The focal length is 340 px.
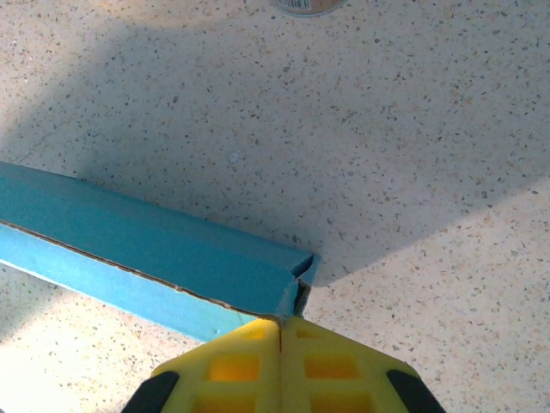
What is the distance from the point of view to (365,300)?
0.736 feet

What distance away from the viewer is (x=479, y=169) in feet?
0.692

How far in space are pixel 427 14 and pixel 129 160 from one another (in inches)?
9.21

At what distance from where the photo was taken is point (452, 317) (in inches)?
8.41

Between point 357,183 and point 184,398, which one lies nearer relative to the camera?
point 184,398

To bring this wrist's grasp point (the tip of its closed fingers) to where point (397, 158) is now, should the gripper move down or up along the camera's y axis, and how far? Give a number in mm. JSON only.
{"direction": "up", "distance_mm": 68}

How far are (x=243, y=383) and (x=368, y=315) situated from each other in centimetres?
18.0

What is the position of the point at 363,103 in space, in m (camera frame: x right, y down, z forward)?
(0.059, -0.071, 0.225)

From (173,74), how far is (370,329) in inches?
9.10

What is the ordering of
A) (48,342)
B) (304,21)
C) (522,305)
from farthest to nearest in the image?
(48,342)
(304,21)
(522,305)

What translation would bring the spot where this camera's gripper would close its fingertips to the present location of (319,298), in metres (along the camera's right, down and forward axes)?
(0.028, 0.026, 0.137)

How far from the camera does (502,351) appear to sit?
208 mm

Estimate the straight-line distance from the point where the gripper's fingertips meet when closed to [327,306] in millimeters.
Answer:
144

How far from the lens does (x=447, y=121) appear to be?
21.5 centimetres

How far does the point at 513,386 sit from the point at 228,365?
221mm

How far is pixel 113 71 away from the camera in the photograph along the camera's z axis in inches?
10.31

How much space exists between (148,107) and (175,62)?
4.0 cm

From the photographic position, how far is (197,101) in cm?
24.8

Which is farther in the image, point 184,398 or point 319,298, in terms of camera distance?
point 319,298

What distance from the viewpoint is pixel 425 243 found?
8.55 inches

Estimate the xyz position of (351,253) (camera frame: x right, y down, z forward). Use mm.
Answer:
(50, 29, 226)

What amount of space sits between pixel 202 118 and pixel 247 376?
8.26 inches

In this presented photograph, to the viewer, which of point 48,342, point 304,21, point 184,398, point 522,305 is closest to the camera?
point 184,398

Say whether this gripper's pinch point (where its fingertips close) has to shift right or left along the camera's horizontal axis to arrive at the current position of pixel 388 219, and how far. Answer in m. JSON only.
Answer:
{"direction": "right", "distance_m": 0.072}

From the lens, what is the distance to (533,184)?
0.205 meters

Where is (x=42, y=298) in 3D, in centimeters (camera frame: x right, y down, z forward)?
(-19.2, 7.3, 27.4)

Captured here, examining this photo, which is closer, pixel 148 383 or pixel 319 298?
pixel 148 383
